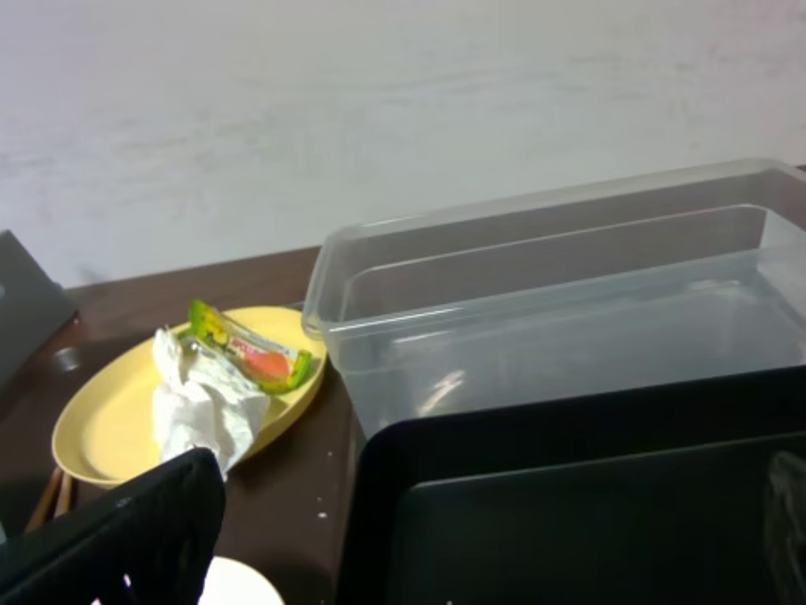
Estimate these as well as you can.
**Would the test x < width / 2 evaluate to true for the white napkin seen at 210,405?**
yes

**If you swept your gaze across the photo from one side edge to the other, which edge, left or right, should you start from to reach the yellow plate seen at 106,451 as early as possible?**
left

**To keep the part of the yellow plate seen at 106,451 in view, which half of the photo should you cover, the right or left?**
right

